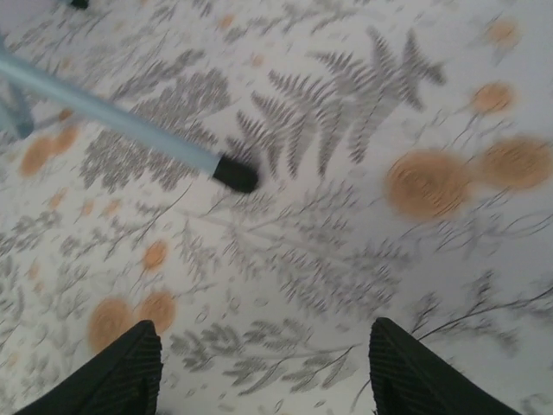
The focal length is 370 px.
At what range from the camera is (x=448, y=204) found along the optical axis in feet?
0.607

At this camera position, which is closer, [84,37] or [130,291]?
[130,291]

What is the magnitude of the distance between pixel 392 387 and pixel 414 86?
0.184m

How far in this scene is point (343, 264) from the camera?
0.195 meters

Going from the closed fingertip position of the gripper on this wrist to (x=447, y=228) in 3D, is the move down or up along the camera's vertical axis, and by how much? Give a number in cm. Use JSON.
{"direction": "up", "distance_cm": 2.5}

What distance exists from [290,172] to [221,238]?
0.195 ft

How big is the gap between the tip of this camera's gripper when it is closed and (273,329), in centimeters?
10.6

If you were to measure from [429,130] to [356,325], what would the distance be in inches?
4.34

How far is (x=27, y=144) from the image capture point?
37.8 cm

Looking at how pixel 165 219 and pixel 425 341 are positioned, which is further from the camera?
pixel 165 219

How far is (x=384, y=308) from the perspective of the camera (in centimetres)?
17.9

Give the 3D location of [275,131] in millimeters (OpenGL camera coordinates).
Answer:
(-1, 50, -247)

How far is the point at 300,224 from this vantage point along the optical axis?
0.214 meters

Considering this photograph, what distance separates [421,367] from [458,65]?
195 mm

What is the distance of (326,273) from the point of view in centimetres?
19.6

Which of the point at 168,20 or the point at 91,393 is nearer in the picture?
the point at 91,393

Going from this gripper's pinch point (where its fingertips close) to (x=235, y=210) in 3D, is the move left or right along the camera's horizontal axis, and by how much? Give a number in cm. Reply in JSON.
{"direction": "left", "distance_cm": 2.4}

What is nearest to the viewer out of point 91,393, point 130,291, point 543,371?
point 91,393

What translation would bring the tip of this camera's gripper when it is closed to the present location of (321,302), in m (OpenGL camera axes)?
(0.025, -0.014, -0.097)

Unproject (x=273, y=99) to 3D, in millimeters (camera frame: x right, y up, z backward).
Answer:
(-2, 75, -259)

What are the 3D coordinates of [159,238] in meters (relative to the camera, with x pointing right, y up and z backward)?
(-0.081, -0.021, -0.253)

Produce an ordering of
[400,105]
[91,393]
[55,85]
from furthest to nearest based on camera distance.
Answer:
[400,105] → [55,85] → [91,393]

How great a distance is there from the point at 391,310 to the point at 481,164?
0.084 metres

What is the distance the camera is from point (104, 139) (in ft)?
1.062

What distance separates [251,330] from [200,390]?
0.142 feet

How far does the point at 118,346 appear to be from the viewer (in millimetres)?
76

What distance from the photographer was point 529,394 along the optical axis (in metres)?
0.146
